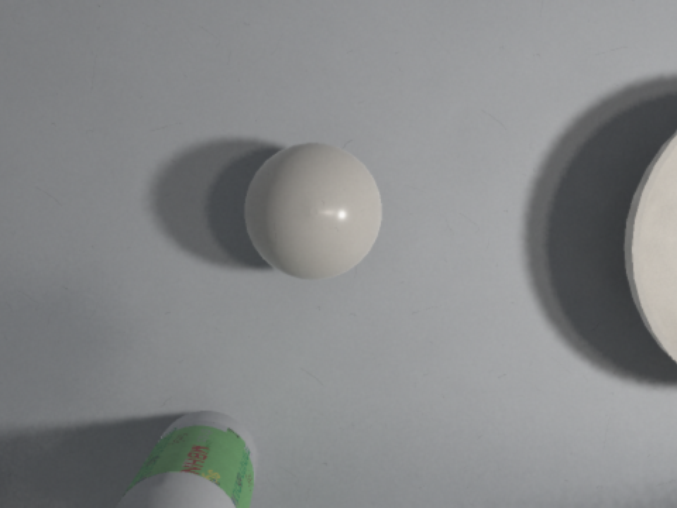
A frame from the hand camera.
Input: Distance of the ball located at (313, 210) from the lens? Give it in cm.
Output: The ball located at (313, 210) sits about 24 centimetres away.
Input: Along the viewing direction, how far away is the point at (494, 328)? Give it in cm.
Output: That's 31 centimetres.
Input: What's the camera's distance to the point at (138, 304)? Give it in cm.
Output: The point at (138, 304) sits about 30 centimetres away.
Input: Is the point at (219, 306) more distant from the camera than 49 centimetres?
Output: No.
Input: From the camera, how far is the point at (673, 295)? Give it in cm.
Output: The point at (673, 295) sits about 31 centimetres away.
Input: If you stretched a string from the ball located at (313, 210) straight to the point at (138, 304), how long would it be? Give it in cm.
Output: Best guess: 11 centimetres.
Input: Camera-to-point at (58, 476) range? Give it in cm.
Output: Roughly 30 centimetres from the viewpoint.
